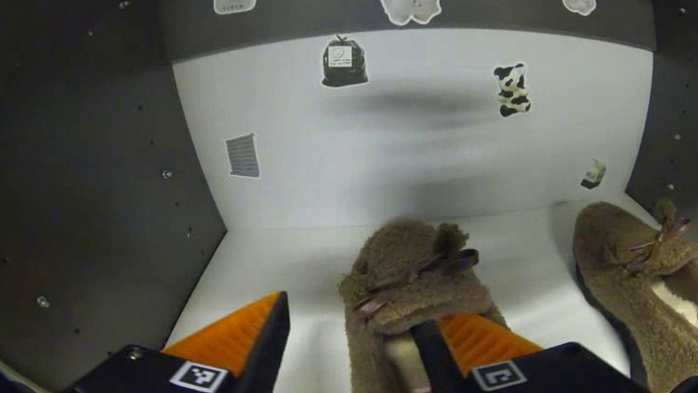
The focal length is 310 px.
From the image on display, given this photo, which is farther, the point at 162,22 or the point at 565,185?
the point at 565,185

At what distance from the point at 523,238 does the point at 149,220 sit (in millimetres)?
320

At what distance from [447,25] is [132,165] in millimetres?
257

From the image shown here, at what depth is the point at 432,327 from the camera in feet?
0.366

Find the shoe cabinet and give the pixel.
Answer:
(59, 135)

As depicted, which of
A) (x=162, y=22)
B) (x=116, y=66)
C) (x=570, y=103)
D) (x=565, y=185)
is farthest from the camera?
(x=565, y=185)

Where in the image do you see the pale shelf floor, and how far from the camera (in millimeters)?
[275, 267], 257 millimeters

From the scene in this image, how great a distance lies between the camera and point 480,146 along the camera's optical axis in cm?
24.2

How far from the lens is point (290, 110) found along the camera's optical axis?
226 millimetres

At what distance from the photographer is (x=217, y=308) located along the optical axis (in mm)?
212

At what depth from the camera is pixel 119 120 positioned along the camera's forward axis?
0.152 metres

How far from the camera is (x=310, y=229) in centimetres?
30.0

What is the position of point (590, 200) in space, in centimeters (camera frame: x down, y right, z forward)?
(1.5, 28.8, 27.5)

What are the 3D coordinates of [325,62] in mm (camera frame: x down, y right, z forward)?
(-113, -18, 203)

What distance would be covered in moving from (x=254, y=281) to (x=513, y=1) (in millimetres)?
343

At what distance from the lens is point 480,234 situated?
0.868 feet

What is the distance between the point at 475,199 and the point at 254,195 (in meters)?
0.214

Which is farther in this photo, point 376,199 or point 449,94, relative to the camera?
point 376,199

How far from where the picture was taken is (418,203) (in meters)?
0.278
